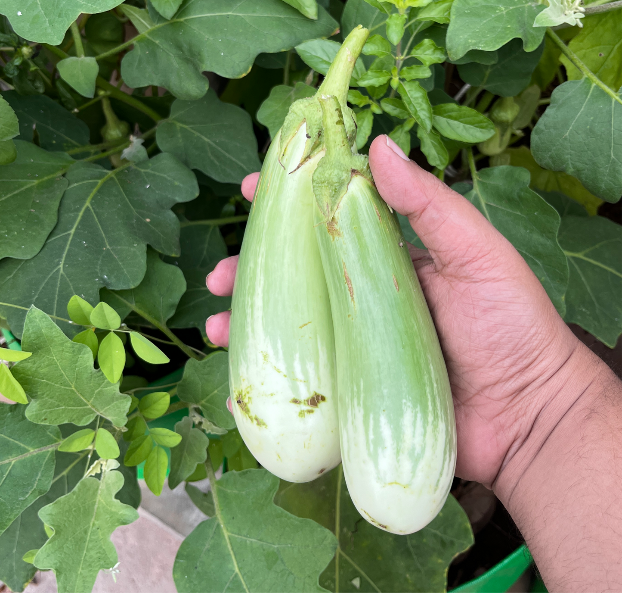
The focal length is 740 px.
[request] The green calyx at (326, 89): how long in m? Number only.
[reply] 0.061
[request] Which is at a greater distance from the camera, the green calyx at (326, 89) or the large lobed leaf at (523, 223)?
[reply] large lobed leaf
